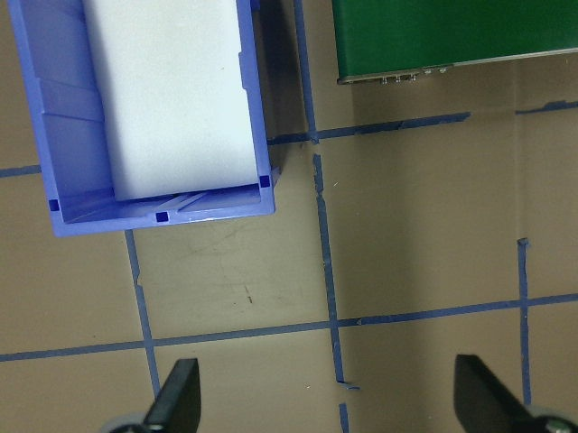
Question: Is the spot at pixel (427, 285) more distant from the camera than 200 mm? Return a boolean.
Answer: True

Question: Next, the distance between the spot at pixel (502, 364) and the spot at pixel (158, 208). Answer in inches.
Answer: 18.5

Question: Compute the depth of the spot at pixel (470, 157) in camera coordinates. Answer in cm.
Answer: 49.7

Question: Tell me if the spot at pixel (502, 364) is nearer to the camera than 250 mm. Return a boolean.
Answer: False

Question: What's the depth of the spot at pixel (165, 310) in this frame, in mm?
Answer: 540

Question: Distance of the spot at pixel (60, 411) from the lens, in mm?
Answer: 571

